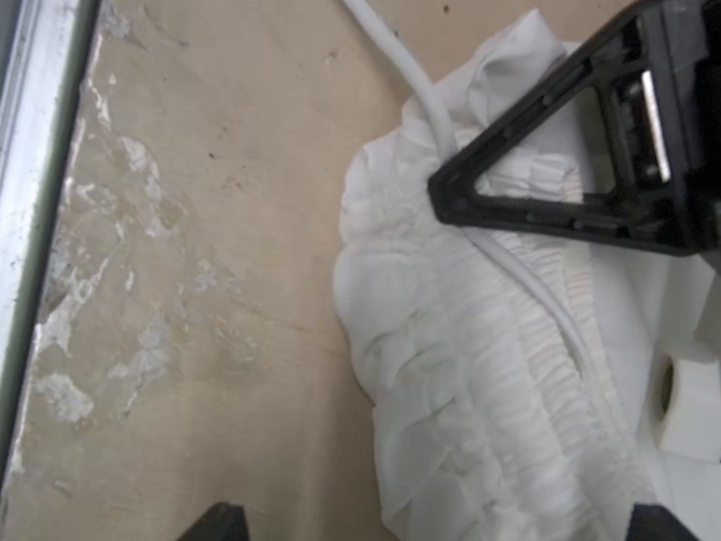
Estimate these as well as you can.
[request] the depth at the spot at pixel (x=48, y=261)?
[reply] About 150 mm.
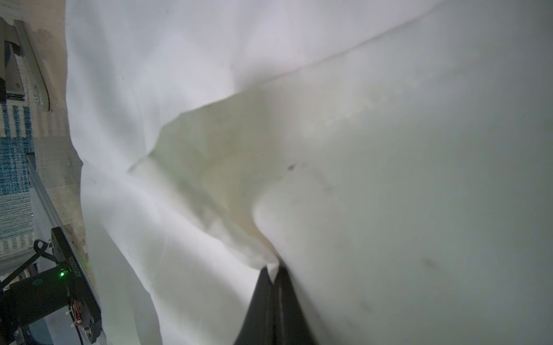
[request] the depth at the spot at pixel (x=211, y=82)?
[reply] About 95 mm.
